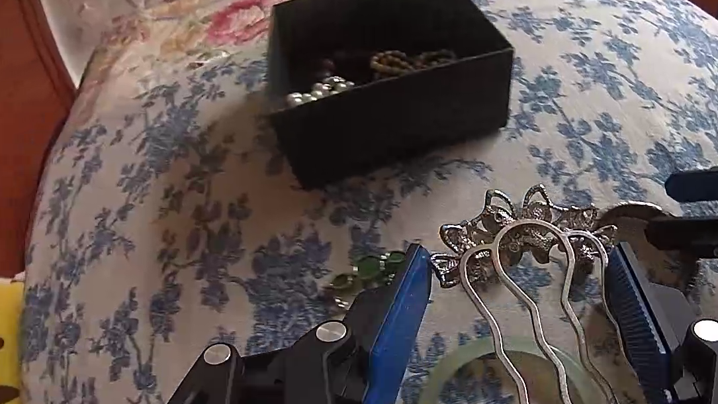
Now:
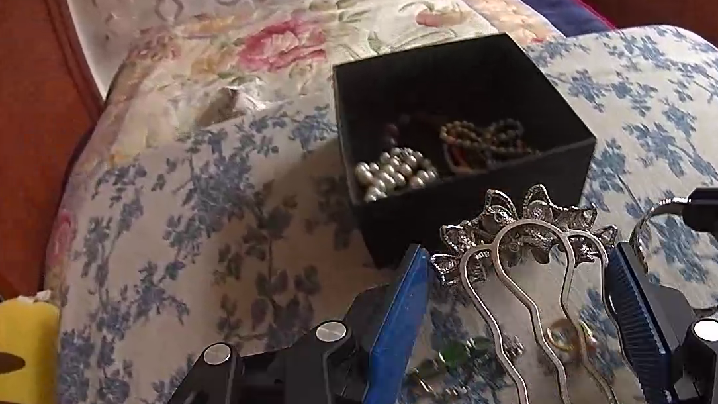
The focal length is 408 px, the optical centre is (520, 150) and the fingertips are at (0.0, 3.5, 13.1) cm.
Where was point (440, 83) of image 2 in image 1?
[375, 18]
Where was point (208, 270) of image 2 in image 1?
[153, 208]
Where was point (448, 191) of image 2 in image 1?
[360, 97]
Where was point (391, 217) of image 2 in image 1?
[303, 126]
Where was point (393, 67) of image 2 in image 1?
[330, 5]
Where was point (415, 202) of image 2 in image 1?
[326, 108]
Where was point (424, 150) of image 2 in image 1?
[357, 79]
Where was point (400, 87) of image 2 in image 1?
[338, 25]
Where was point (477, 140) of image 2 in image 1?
[407, 67]
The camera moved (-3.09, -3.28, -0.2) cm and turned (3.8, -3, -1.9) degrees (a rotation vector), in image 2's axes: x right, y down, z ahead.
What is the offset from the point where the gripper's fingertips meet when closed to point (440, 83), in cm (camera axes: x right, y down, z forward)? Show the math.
In image 1: (375, 18)
Lens distortion: too large to triangulate
Depth by eye ≈ 28.5 cm
Right of the camera ≈ -5.8 cm
Down from the camera ≈ -4.8 cm
Offset = (right, down, depth) - fingertips = (-5.8, -4.8, 28.5) - (0.0, 3.5, 13.1) = (-5.8, -8.3, 15.4) cm
Between the fingers? no
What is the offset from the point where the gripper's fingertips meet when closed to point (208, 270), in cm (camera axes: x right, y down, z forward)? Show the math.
In image 1: (153, 208)
Lens distortion: too large to triangulate
Depth by eye ≈ 18.7 cm
Right of the camera ≈ -19.1 cm
Down from the camera ≈ 7.3 cm
Offset = (right, down, depth) - fingertips = (-19.1, 7.3, 18.7) - (0.0, 3.5, 13.1) = (-19.1, 3.8, 5.6) cm
Between the fingers? no
